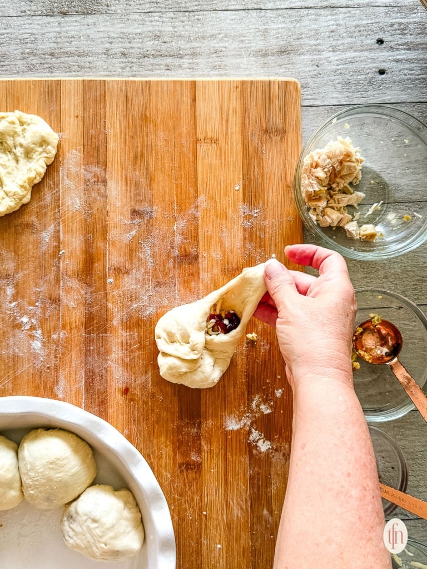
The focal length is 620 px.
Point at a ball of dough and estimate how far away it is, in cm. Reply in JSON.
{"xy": [103, 524], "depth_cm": 53.5}
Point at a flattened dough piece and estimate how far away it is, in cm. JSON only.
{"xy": [193, 338], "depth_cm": 54.9}
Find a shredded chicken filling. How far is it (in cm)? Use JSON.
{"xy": [335, 188], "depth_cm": 57.3}
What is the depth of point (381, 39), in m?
0.614
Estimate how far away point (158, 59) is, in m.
0.606
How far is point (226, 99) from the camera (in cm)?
57.9
